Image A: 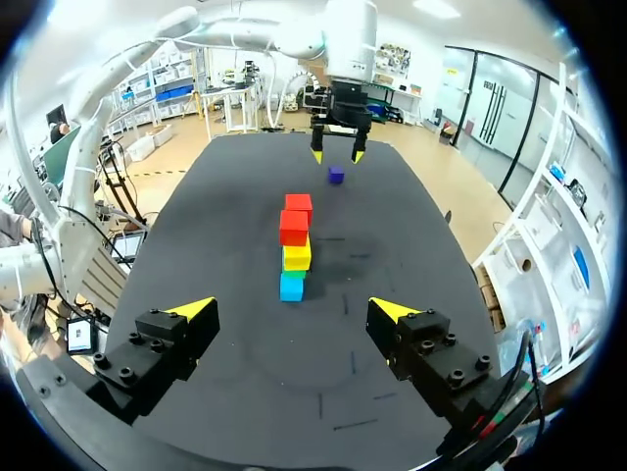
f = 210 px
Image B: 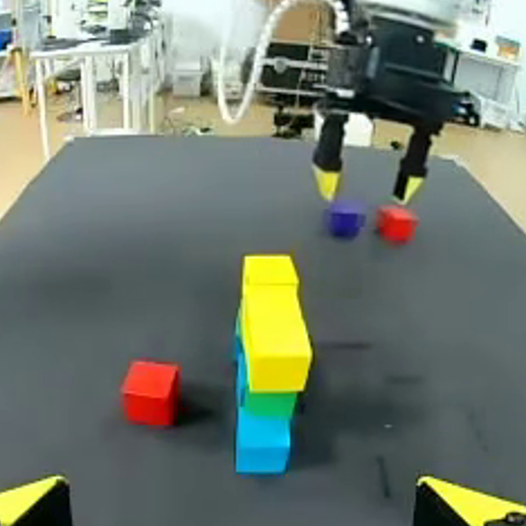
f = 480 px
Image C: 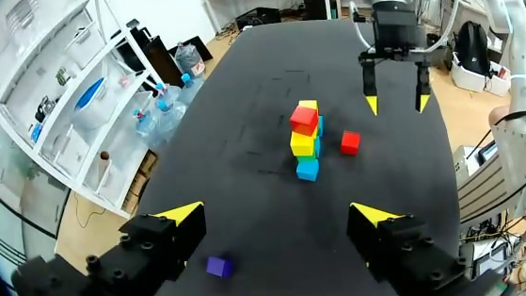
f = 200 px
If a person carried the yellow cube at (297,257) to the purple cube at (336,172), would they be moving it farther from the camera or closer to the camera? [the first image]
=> farther
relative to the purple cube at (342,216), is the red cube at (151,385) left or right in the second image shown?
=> left
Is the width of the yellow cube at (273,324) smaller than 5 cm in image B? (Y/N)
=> Y
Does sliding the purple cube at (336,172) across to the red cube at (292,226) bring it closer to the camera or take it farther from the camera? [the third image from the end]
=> closer
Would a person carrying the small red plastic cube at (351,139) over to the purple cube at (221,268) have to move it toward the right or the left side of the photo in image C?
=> left
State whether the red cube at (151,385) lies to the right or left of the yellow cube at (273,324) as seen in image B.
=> left
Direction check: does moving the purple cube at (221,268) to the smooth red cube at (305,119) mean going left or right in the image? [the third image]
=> right
